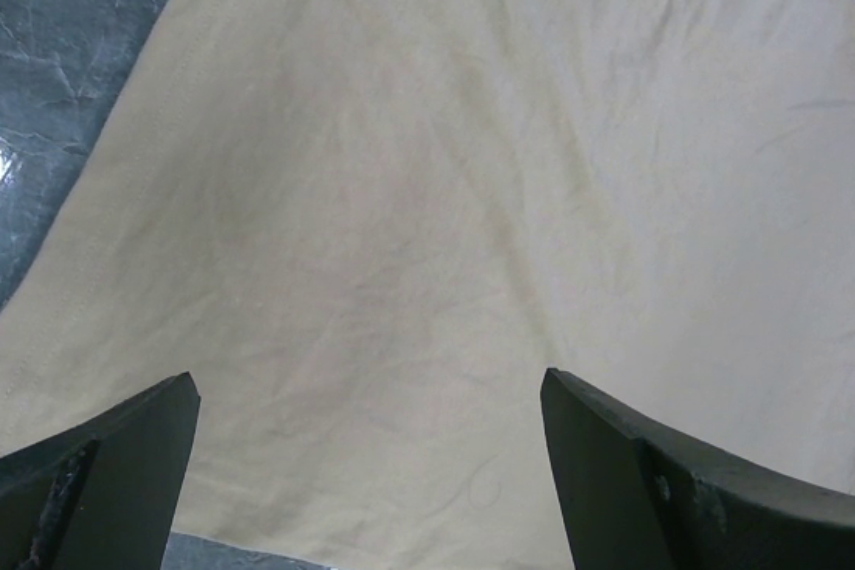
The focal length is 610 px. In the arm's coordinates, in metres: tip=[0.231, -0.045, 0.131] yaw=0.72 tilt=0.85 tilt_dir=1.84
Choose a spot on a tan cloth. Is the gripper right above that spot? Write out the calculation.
Tan cloth: at (401, 174)
Spot straight below the gripper: (239, 321)
Error right in the image ≈ 0.076 m
Error up in the image ≈ 0.064 m
Image right, in the arm's axes = (cos(yaw), sin(yaw)) = (cos(0.72), sin(0.72)) = (0.752, 0.659)
Image up, in the arm's axes = (-sin(yaw), cos(yaw)) = (-0.659, 0.752)
Move = error right * image right + error up * image up = 0.076 * (0.752, 0.659) + 0.064 * (-0.659, 0.752) = (0.015, 0.098) m
Goal = tip + move = (0.231, -0.045) + (0.015, 0.098) = (0.246, 0.053) m
Distance to move = sqrt(0.015^2 + 0.098^2) = 0.099 m
Lined up (within 0.02 m)? 0.099 >= 0.02, so no
